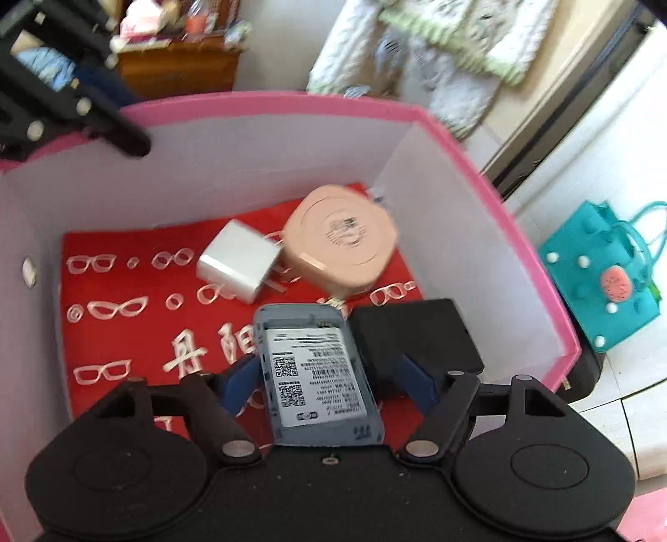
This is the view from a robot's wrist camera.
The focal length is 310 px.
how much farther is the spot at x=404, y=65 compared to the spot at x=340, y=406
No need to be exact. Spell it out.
thirty-seven inches
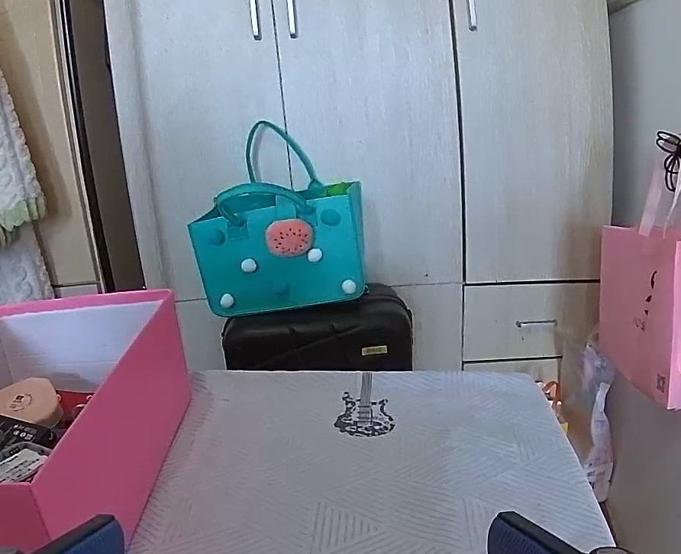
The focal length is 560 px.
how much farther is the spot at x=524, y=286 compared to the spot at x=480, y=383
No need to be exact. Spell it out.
twenty-eight inches
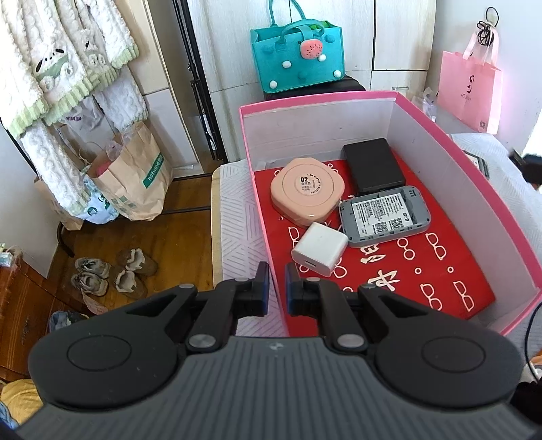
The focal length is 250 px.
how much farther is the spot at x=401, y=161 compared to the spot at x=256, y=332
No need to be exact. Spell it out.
four inches
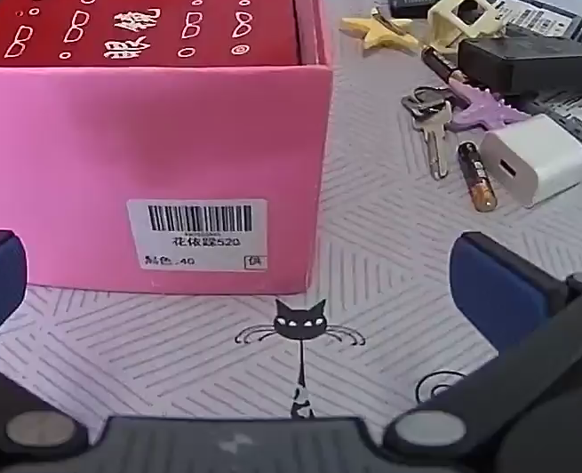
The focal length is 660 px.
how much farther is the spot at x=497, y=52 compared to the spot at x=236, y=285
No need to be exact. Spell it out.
three inches
